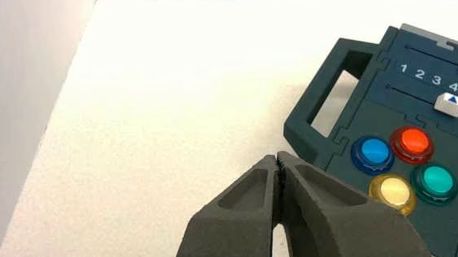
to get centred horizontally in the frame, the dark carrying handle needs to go left.
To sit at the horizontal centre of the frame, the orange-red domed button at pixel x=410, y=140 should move left.
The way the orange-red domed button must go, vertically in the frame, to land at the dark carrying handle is up.
